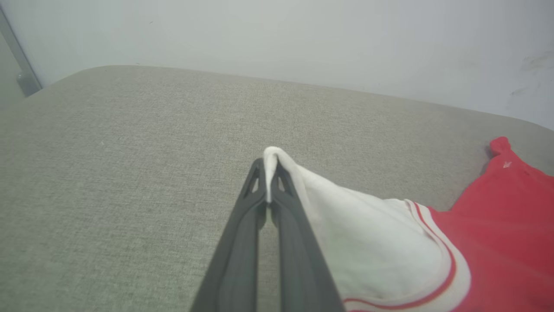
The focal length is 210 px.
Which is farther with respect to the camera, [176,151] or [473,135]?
[473,135]

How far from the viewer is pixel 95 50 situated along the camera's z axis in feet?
1.817

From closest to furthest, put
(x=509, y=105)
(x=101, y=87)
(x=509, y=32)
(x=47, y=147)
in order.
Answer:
(x=47, y=147), (x=101, y=87), (x=509, y=32), (x=509, y=105)

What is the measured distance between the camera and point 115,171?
0.194 m

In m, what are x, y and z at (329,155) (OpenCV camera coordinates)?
(0.061, 0.009, 0.247)

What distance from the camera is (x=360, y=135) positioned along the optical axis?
0.288m

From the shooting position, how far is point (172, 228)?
164mm

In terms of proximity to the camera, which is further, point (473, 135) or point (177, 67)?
point (177, 67)

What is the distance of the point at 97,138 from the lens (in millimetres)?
224

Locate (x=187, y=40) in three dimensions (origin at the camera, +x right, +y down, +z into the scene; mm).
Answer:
(-230, -277, 531)

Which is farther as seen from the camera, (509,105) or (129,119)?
(509,105)

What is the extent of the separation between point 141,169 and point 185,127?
0.242 ft

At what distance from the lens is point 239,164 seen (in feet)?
0.720

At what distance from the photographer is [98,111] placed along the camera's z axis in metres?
0.264

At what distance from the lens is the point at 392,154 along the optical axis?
0.265 metres

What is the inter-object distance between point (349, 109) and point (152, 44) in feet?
1.736

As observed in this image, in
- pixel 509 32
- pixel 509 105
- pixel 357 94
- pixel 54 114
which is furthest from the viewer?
pixel 509 105

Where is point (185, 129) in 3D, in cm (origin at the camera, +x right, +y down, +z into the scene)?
(-11.1, -2.2, 25.1)

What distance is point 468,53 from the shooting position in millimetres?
539

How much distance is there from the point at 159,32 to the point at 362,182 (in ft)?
1.939

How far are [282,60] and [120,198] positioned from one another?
1.625 ft

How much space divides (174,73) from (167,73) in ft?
0.042

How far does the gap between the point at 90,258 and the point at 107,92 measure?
261 mm
